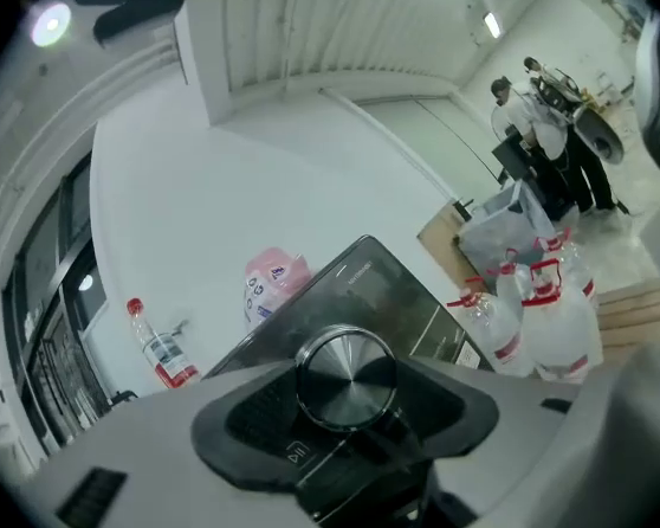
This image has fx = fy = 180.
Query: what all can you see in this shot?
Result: A dark glossy appliance with a round metallic knob, a pink pack, a bottle with a red cap, several clear jugs with red handles, a grey bin and people in the background.
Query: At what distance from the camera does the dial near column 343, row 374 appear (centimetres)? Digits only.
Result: 9.2
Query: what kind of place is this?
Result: An indoor room with white walls, a ribbed ceiling and dark-framed windows or doors on the left.
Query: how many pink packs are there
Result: Just one.
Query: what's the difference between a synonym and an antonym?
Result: A synonym means about the same as another word, while an antonym means the opposite.
